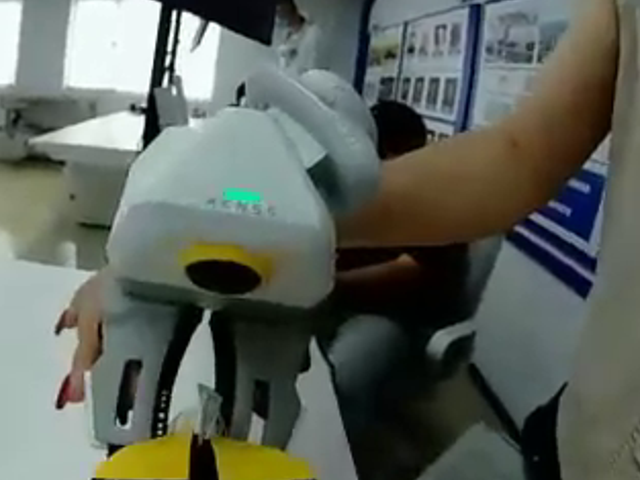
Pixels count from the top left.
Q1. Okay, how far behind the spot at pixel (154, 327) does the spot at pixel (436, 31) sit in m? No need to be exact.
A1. 2.7

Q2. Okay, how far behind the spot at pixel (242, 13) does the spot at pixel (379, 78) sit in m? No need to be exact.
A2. 3.0

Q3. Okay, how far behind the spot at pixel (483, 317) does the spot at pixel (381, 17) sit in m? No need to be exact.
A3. 1.7

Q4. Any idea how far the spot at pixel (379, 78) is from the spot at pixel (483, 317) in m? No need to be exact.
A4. 2.6

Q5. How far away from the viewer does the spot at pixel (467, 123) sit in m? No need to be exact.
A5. 2.5

